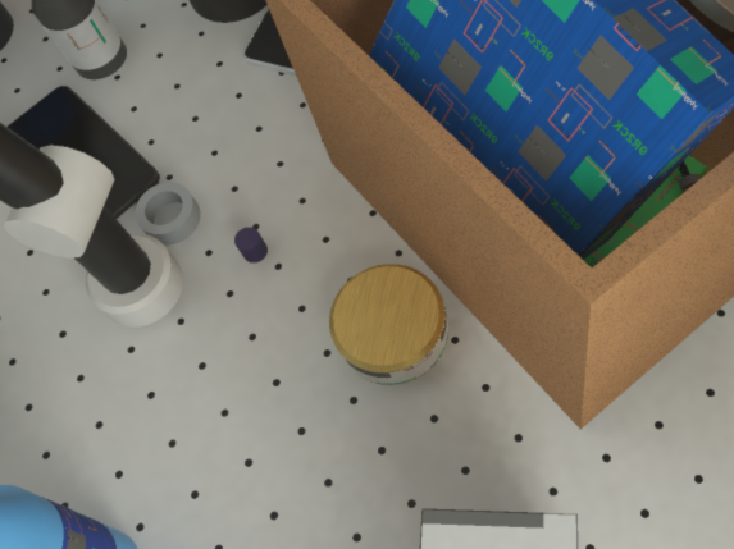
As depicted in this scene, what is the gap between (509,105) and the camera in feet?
1.72

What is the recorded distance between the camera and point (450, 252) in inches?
24.50

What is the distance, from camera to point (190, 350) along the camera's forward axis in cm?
72.2

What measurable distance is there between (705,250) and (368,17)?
0.29 meters

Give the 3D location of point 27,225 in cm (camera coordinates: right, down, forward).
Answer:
(-21.6, -3.1, 60.1)

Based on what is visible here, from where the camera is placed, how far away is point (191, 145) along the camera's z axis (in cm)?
80.7

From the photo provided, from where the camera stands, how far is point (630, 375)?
0.62m

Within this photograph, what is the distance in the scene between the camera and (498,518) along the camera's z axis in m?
0.42

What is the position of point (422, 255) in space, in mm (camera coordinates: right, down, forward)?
(42, -15, 706)

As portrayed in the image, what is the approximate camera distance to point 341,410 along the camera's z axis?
2.226 feet

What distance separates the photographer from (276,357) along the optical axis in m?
0.71

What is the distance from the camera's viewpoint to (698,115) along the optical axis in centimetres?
43.8

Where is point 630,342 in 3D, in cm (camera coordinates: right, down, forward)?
(16.0, 4.1, 55.3)
